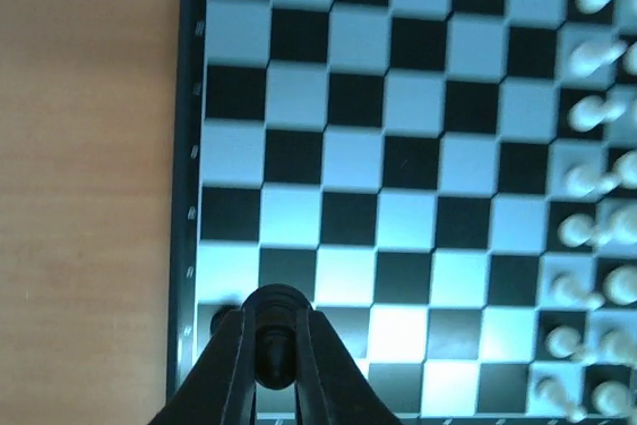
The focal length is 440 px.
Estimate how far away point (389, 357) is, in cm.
24.4
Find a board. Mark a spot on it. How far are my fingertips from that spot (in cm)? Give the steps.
Where the fingertips would meet: at (277, 337), depth ≈ 9.5 cm
Board: at (402, 164), depth ≈ 23.7 cm
Ahead = object depth − fingertip depth = 23.7 − 9.5 = 14.2 cm
Right of the fingertips ≈ 6.8 cm
Down from the fingertips ≈ -4.1 cm
Distance = √(ahead² + right² + down²) = √(14.2² + 6.8² + (-4.1)²) = 16.3 cm
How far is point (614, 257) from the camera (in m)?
0.249
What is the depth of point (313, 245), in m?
0.237
